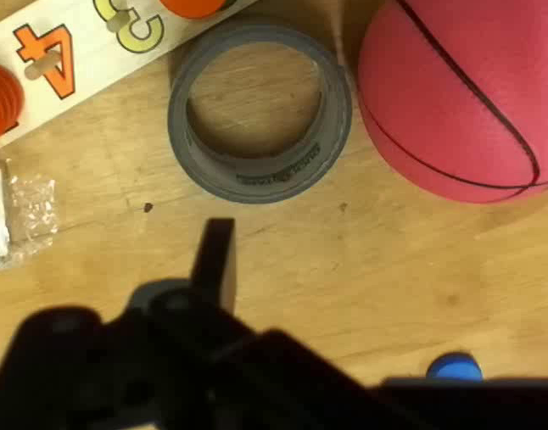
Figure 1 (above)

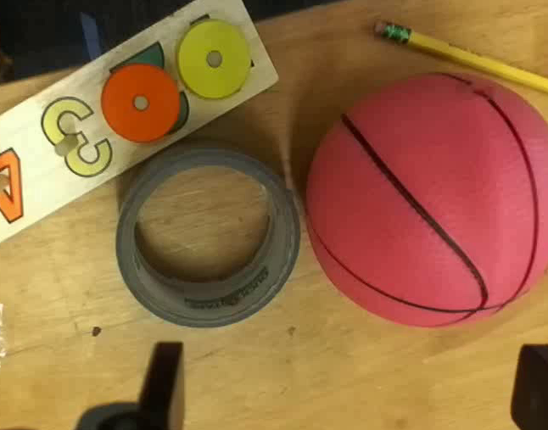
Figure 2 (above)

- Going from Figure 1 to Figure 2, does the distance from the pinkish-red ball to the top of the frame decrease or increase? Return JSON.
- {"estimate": "increase"}
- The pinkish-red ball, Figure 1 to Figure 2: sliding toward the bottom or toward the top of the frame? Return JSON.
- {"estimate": "toward the bottom"}
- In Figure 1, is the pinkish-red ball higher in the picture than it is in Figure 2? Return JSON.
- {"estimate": "yes"}
